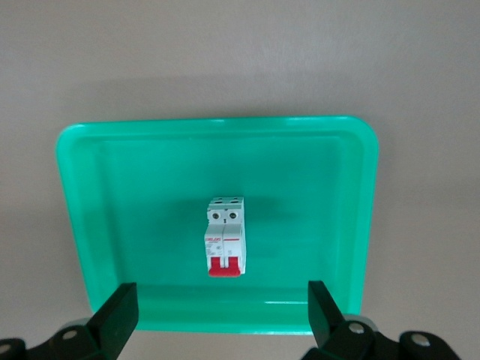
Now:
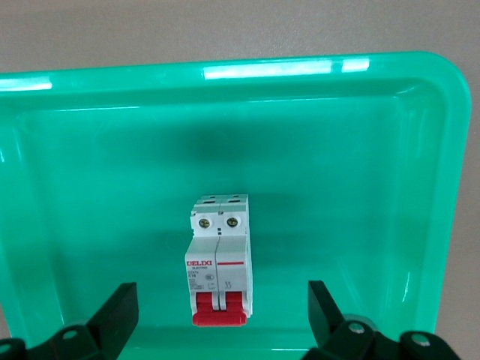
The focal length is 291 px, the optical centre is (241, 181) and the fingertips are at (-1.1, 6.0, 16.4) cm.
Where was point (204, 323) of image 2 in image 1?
[215, 275]
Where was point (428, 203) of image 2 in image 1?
[356, 205]
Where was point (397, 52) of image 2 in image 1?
[333, 116]
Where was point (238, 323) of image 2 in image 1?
[235, 275]
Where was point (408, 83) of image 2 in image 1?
[341, 132]
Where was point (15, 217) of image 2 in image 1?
[89, 210]
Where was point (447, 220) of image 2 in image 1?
[367, 216]
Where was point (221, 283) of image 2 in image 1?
[226, 251]
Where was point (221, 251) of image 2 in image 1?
[226, 232]
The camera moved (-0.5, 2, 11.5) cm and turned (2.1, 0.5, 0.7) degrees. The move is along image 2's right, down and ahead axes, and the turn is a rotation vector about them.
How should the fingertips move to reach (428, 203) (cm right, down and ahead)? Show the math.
In image 1: (356, 205)
Lens distortion: small
With the camera's turn undone = (356, 205) rotated by (-2.1, -0.5, -0.7) degrees = (354, 214)
Disparity in x = 354 − 428 = -74 px
Pixels from centre = 354 − 241 = 113 px
Depth = (focal length × move right − pixels from centre × move ahead) / disparity = (291 × (-0.5) − 113 × 11.5) / (-74) = (-145.5 − 1299.5) / (-74) = -1445 / (-74) = 19.5 cm
Right of the camera = (x − centre x) × depth / focal length = (428 − 241) × 19.5 / 291 = 12.5 cm
Down from the camera = (y − centre y) × depth / focal length = (203 − 181) × 19.5 / 291 = 1.5 cm
From the fingertips = (right, down, depth) − fingertips = (12.5, 1.5, 19.5) − (-1.1, 6.0, 16.4) = (13.6, -4.5, 3.1) cm
If I closed now, would that point be between the fingertips? no
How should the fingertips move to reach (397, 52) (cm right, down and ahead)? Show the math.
In image 1: (333, 116)
Lens distortion: small
With the camera's turn undone = (333, 116) rotated by (-2.1, -0.5, -0.7) degrees = (329, 126)
Disparity in y = 126 − 52 = 74 px
Pixels from centre = 126 − 181 = -55 px
Depth = (focal length × move down − pixels from centre × move ahead) / disparity = (291 × 2 − (-55) × 11.5) / 74 = (582 − (-632.5)) / 74 = 1214.5 / 74 = 16.4 cm
Right of the camera = (x − centre x) × depth / focal length = (397 − 241) × 16.4 / 291 = 8.8 cm
Down from the camera = (y − centre y) × depth / focal length = (52 − 181) × 16.4 / 291 = -7.3 cm
From the fingertips = (right, down, depth) − fingertips = (8.8, -7.3, 16.4) − (-1.1, 6.0, 16.4) = (9.9, -13.3, 0.0) cm
If I closed now, would that point be between the fingertips? no
